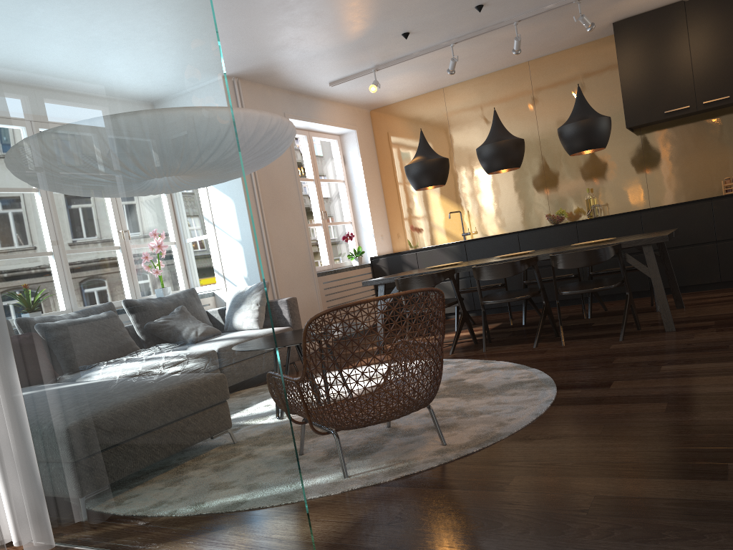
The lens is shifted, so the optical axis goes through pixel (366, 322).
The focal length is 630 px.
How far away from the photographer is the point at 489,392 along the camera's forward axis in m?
3.60

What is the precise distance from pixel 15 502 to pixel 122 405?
538mm

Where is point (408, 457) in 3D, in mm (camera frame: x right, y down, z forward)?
(178, 573, 2696)

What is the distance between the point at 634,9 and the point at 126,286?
19.9ft

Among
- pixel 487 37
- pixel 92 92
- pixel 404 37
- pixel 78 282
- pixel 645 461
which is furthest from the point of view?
pixel 487 37

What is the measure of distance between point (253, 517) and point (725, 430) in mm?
1778

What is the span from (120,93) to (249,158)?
143 centimetres

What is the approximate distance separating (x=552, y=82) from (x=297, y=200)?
3216 millimetres

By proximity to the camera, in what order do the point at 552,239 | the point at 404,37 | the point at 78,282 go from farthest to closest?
the point at 552,239 → the point at 404,37 → the point at 78,282

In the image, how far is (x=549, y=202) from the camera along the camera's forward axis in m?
7.44

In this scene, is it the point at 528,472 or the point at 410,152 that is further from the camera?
the point at 410,152

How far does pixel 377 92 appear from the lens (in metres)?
7.53

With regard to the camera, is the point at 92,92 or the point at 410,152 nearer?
the point at 92,92

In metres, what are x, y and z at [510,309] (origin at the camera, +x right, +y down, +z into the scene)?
(1.40, -0.13, 6.18)

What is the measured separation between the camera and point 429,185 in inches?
223

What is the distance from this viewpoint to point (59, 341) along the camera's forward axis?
2193 mm

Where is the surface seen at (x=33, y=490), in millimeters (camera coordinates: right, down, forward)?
(-1162, 586, 2207)

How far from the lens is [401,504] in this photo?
7.31 ft

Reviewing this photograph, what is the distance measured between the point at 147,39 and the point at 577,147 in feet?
13.1

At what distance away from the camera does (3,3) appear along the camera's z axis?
2.04 m

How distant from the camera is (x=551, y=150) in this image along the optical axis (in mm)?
7333

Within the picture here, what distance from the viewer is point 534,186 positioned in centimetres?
750

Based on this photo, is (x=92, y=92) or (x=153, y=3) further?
(x=92, y=92)
